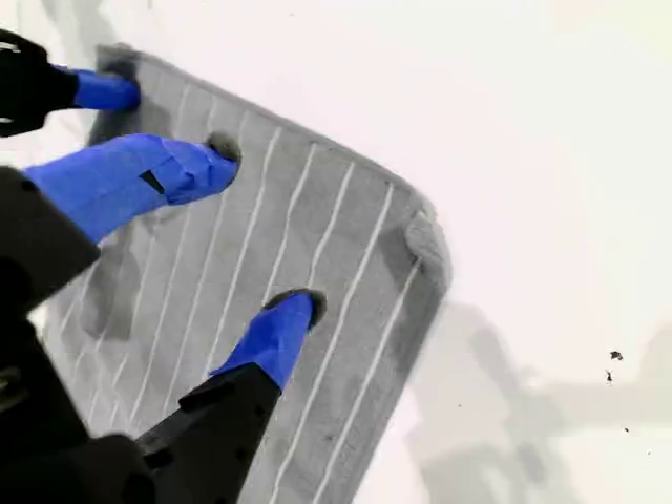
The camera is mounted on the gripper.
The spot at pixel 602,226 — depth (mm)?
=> Approx. 175mm
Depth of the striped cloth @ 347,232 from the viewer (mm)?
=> Approx. 234mm
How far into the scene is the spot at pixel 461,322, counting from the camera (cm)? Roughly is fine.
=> Approx. 21cm
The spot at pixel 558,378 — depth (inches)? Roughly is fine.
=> Approx. 7in
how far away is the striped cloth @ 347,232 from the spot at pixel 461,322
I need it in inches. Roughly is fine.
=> Approx. 3in
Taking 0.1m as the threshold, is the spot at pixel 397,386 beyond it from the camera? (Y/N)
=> Y
